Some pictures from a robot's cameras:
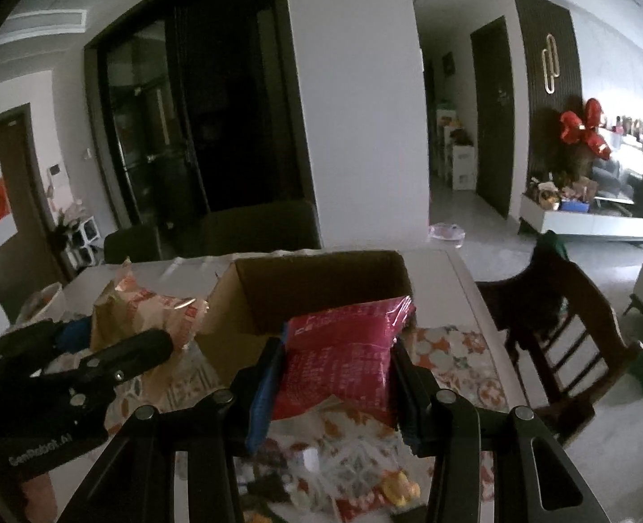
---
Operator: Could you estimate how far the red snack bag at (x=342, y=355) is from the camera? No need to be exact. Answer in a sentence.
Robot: It's roughly 0.11m from the lens.
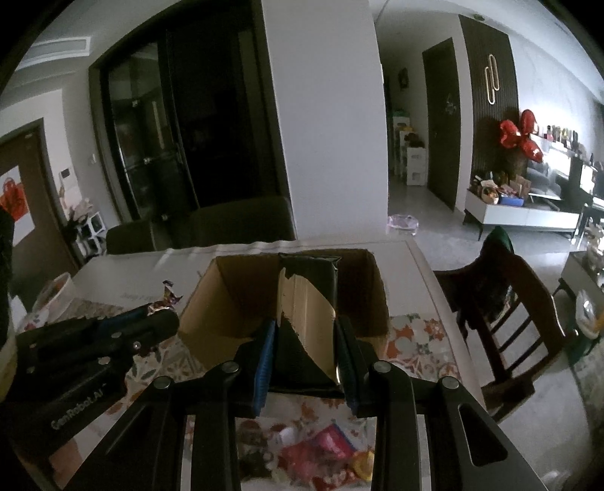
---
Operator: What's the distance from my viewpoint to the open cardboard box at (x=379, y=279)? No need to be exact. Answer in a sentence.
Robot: I'd estimate 0.25m.
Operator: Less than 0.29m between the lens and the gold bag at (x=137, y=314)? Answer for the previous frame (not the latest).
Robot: yes
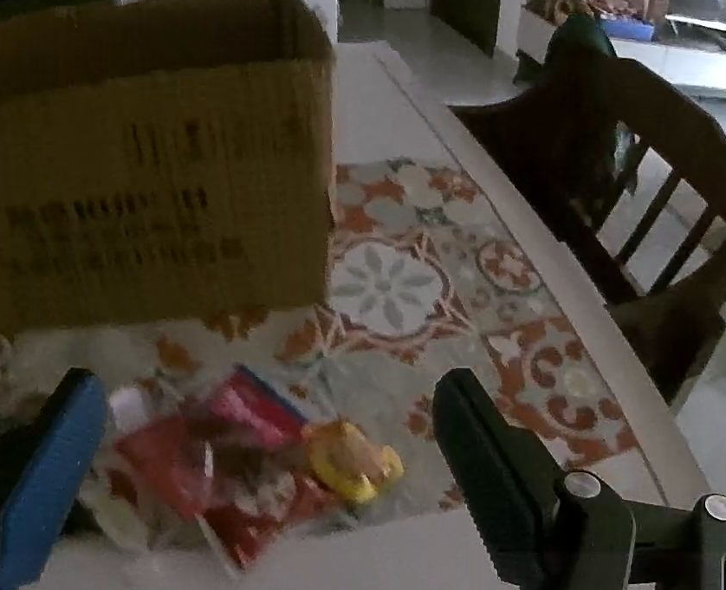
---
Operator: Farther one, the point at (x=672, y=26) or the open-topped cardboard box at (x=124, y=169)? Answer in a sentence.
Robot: The point at (x=672, y=26) is farther.
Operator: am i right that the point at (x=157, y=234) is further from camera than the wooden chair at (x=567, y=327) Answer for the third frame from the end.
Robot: yes
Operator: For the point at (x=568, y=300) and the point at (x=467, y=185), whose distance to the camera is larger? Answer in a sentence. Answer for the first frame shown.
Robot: The point at (x=467, y=185) is more distant.
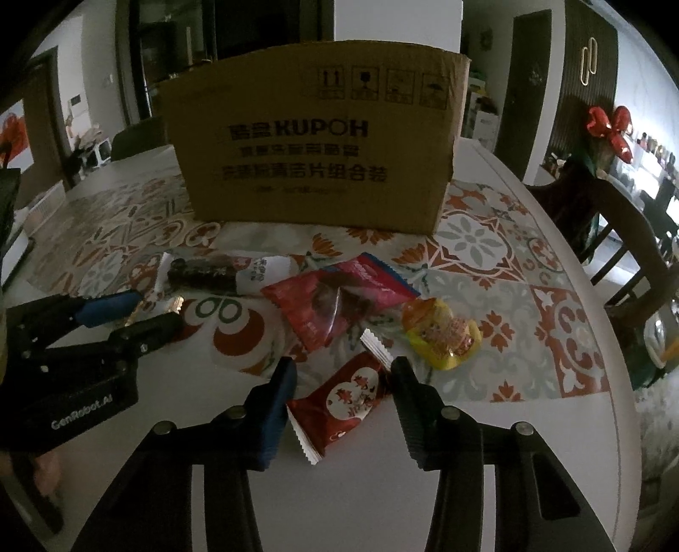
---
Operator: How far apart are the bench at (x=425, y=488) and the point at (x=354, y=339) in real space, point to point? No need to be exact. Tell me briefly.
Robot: Just about 0.09m.
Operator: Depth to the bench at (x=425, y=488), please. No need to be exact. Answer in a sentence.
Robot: The bench at (x=425, y=488) sits about 0.09m away.
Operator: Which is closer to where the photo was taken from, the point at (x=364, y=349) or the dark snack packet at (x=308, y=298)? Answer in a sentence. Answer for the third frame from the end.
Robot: The point at (x=364, y=349) is nearer.
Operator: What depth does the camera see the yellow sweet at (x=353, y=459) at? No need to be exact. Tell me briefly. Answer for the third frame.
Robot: Roughly 0.23m from the viewpoint.
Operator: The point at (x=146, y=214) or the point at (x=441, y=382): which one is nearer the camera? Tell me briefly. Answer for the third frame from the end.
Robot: The point at (x=441, y=382), I think.
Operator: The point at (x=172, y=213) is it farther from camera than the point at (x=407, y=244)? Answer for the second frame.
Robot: yes
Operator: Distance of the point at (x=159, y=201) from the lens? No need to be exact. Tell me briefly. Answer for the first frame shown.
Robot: Maybe 1.70m.
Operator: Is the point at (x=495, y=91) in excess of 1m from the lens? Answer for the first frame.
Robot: yes
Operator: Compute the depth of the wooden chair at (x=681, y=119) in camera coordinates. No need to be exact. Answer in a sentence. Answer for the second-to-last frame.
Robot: The camera is 0.43m from the wooden chair at (x=681, y=119).
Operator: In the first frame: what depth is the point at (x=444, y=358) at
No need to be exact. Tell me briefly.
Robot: Roughly 0.36m.
